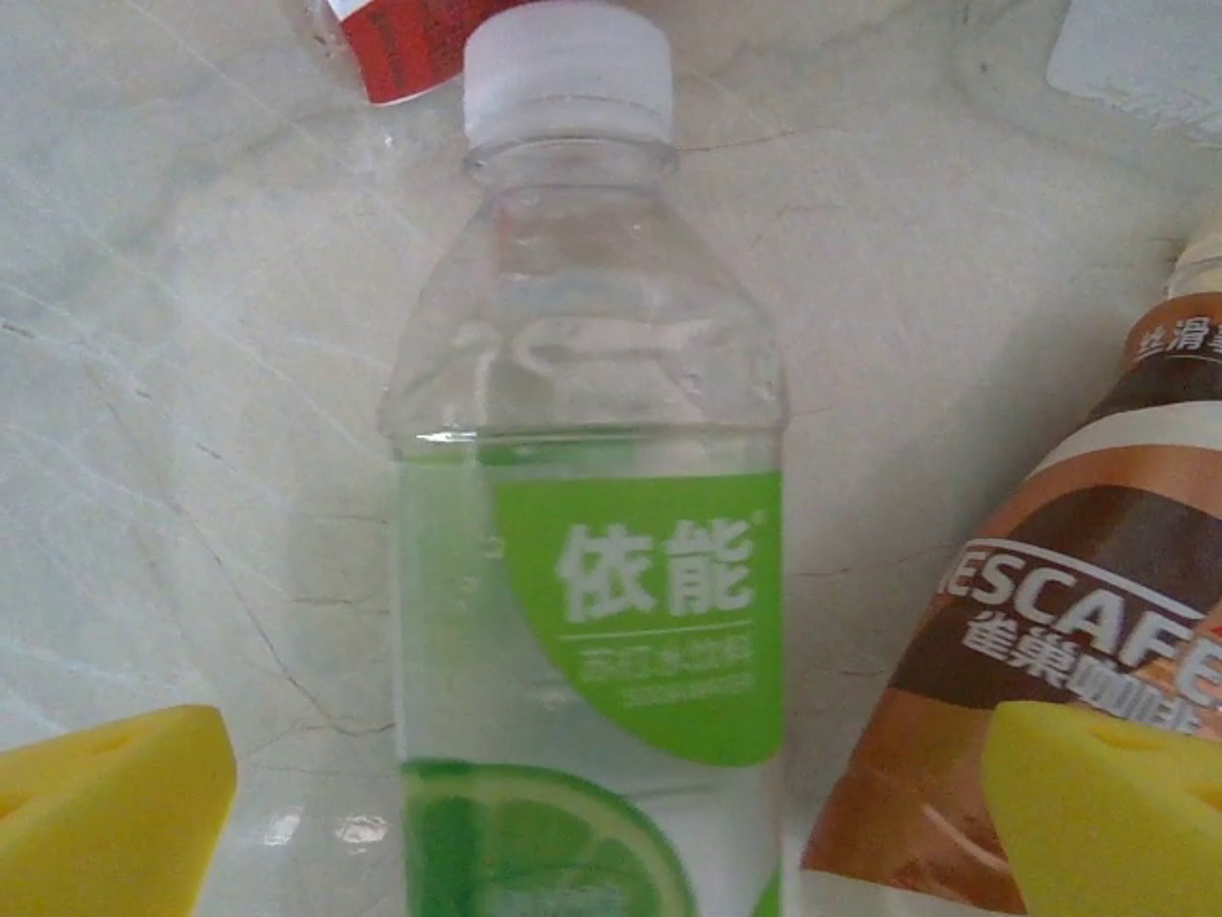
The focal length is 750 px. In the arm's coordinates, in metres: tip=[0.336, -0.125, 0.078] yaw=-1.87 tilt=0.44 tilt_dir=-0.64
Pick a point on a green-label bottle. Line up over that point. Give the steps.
Green-label bottle: pixel (631, 612)
Going straight down, the gripper lands at: (604, 740)
Offset right in the picture ≈ 0.004 m
Offset up in the picture ≈ 0.016 m
Picture right, in the arm's axes = (cos(yaw), sin(yaw)) = (cos(-1.87), sin(-1.87)) = (-0.295, -0.956)
Picture up, in the arm's axes = (-sin(yaw), cos(yaw)) = (0.956, -0.295)
Move = offset right × picture right + offset up × picture up = 0.004 × (-0.295, -0.956) + 0.016 × (0.956, -0.295) = (0.014, -0.009) m
Target = tip + move = (0.336, -0.125) + (0.014, -0.009) = (0.350, -0.134) m
Distance to move = √(0.014² + (-0.009)²) = 0.017 m
Lined up before moving (within 0.02 m)? 0.017 < 0.02, so yes
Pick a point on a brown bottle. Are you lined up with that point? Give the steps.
Brown bottle: pixel (1070, 660)
Going straight down, the gripper lands at: (604, 740)
Offset right in the picture ≈ 0.074 m
Offset up in the picture ≈ 0.003 m
Picture right, in the arm's axes = (cos(yaw), sin(yaw)) = (cos(-1.87), sin(-1.87)) = (-0.295, -0.956)
Picture up, in the arm's axes = (-sin(yaw), cos(yaw)) = (0.956, -0.295)
Move = offset right × picture right + offset up × picture up = 0.074 × (-0.295, -0.956) + 0.003 × (0.956, -0.295) = (-0.019, -0.072) m
Target = tip + move = (0.336, -0.125) + (-0.019, -0.072) = (0.317, -0.197) m
Distance to move = √((-0.019)² + (-0.072)²) = 0.074 m
Lined up (within 0.02 m)? 0.074 ≥ 0.02, so no
